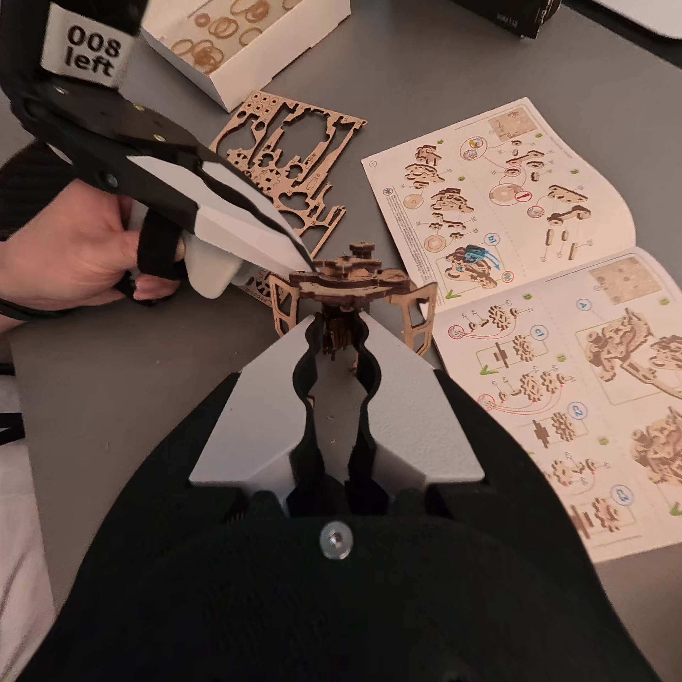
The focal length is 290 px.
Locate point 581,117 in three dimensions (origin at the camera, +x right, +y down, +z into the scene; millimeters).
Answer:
(182, -170, 217)

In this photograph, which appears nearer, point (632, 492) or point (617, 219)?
point (632, 492)

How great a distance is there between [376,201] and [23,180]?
36.2 cm

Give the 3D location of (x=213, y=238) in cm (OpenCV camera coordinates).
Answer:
(-6.2, -5.0, 13.9)

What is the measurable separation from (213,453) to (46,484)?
9.80 inches

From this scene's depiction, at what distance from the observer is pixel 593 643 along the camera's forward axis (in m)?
0.04

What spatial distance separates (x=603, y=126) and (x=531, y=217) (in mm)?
101

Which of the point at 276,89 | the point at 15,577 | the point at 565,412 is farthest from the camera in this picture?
the point at 276,89

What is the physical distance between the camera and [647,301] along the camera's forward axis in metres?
0.17

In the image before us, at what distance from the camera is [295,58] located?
0.29 m

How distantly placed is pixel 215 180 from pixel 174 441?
0.484 feet

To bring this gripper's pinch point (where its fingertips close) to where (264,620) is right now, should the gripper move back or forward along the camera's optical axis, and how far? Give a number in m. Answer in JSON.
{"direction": "back", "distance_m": 0.112}

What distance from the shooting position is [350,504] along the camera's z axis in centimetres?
17.1

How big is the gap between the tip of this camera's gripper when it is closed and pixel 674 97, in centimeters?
29.8

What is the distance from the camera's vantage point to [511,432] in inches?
6.58

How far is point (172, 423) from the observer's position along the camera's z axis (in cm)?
20.9

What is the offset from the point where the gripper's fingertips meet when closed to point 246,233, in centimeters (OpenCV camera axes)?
(-4.5, -3.9, -1.3)

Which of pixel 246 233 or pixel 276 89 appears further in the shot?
pixel 276 89

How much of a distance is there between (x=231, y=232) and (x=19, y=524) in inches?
10.97

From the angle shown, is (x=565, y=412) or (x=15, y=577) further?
(x=15, y=577)

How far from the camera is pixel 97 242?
162 mm

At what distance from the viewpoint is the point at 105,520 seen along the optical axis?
0.06 meters

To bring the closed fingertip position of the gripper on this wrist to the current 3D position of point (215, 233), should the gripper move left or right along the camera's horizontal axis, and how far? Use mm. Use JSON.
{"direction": "left", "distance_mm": 59}

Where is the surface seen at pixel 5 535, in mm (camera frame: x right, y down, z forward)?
(-244, 141, 208)

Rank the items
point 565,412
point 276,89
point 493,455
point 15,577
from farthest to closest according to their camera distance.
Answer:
point 276,89 > point 15,577 > point 565,412 > point 493,455

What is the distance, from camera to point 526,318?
181 millimetres

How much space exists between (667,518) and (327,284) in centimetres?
20.6
